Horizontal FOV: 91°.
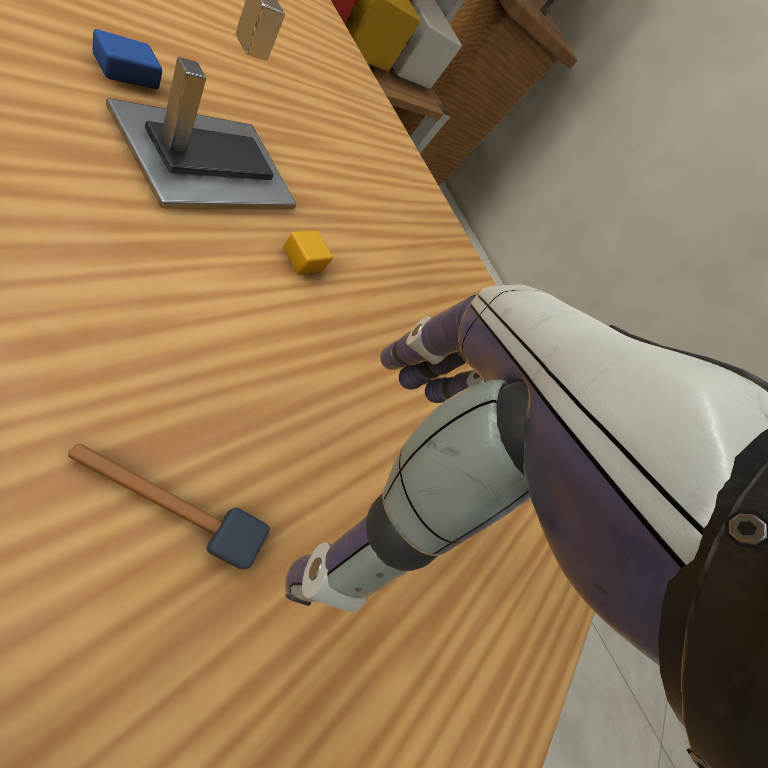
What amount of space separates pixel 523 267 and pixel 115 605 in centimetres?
282.6

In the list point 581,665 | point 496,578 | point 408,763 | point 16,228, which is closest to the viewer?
point 16,228

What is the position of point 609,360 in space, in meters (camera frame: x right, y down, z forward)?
(0.040, -0.004, 0.067)

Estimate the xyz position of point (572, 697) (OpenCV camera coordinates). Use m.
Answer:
(0.816, 1.357, 1.638)

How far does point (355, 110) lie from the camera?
662mm

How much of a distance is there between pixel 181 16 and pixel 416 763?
2.795 ft

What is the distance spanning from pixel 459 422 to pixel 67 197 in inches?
15.73

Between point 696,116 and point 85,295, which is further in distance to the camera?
point 696,116

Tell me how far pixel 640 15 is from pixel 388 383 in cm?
266.0

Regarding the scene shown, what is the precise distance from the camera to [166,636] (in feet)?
0.818

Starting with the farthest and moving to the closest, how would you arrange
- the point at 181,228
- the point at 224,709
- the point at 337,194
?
the point at 337,194 > the point at 181,228 > the point at 224,709

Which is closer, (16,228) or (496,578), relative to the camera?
(16,228)

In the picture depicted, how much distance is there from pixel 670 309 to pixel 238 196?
8.366ft

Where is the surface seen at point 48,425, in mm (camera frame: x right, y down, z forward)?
(-225, 28, 253)

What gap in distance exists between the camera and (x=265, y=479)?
0.327m

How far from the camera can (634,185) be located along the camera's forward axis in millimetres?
2116

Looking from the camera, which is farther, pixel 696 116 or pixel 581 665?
pixel 696 116

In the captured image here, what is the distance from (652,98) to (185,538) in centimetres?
277.9

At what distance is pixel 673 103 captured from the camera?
1.916 m

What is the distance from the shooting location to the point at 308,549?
327mm

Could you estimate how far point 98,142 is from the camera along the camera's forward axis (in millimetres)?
351

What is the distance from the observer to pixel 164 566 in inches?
10.34

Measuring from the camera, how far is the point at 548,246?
8.193 ft
